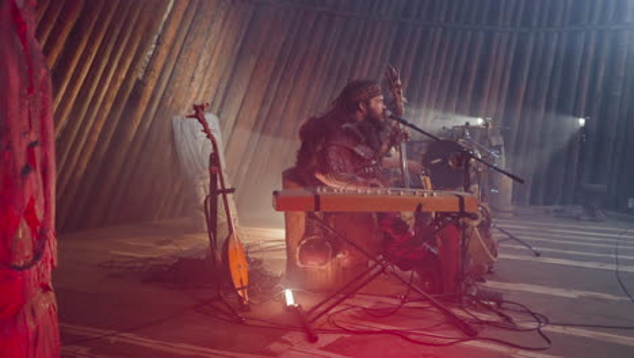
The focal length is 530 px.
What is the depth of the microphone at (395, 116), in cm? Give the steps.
Edge pixels: (385, 110), (407, 123)
Real size parallel to the image plane ≈ 13.8 cm
Size in pixels = √((407 − 385)² + (123 − 110)²) = 26 px
Depth = focal length × real size / size in pixels = 530 × 13.8 / 26 = 281.3 cm
